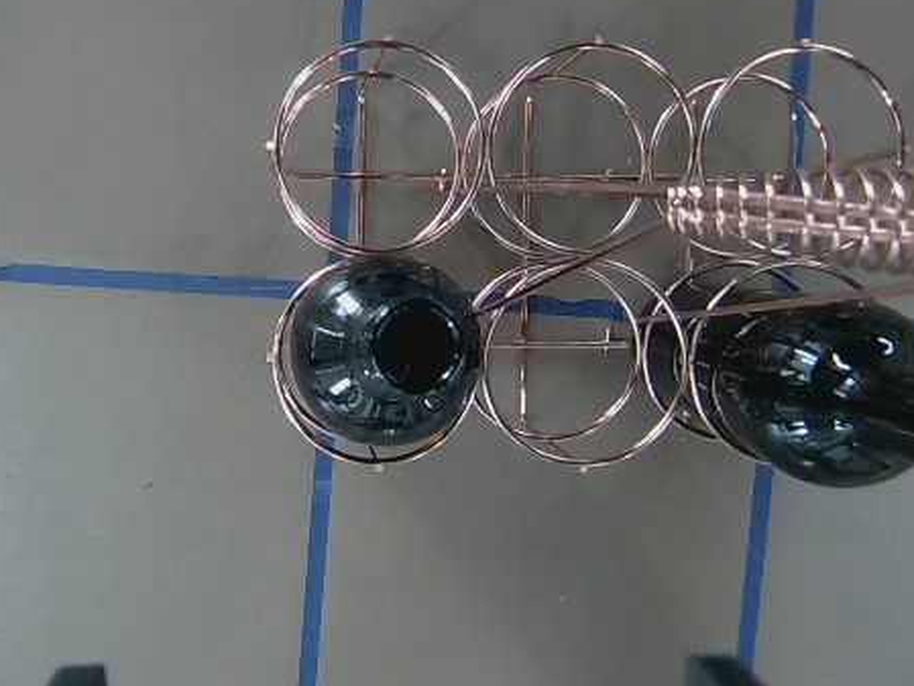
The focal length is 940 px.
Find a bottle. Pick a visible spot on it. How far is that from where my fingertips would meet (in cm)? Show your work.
Where the fingertips would meet: at (391, 679), depth: about 16.0 cm
Bottle: at (385, 343), depth: about 24.7 cm
Ahead = object depth - fingertip depth = 24.7 - 16.0 = 8.7 cm
Right of the fingertips: about 0.4 cm
Down from the fingertips: about -5.5 cm
Total distance = sqrt(ahead^2 + right^2 + down^2) = sqrt(8.7^2 + 0.4^2 + (-5.5)^2) = 10.3 cm
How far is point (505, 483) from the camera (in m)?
0.506
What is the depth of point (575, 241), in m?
0.502
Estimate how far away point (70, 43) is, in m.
0.490
